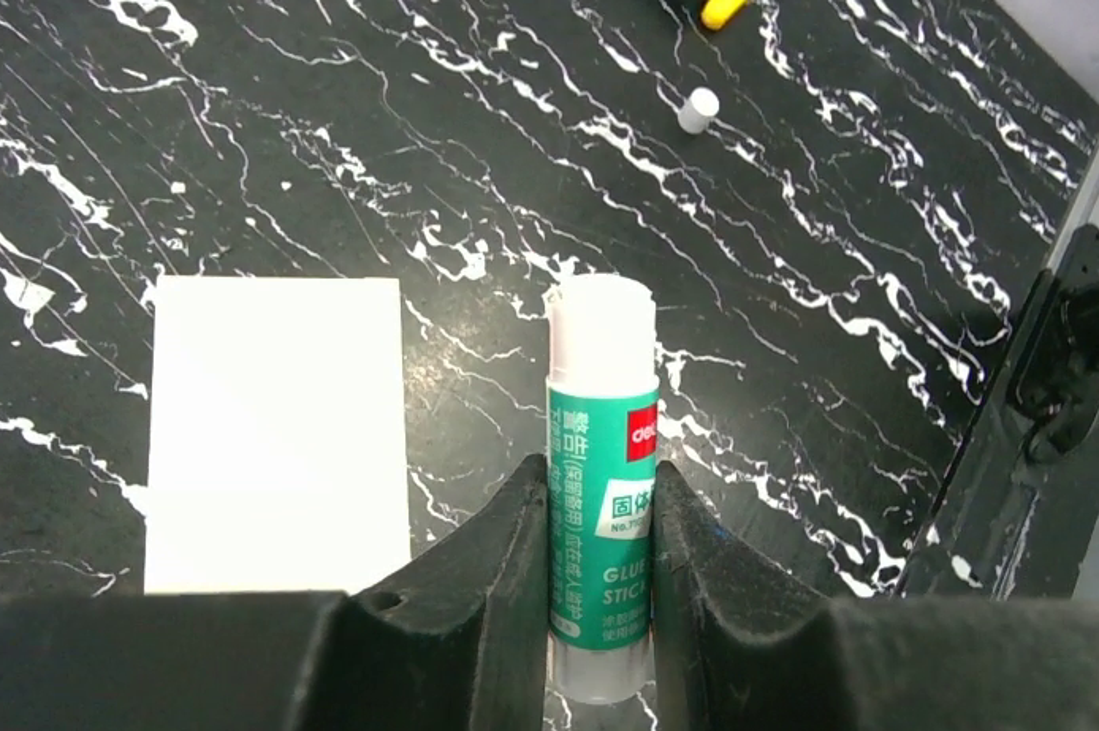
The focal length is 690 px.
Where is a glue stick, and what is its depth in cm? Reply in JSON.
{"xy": [602, 309], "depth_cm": 10.7}
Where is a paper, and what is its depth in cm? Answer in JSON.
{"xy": [276, 502], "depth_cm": 31.3}
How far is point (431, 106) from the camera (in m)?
0.392
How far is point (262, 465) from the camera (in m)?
0.315
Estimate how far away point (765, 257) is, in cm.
44.6
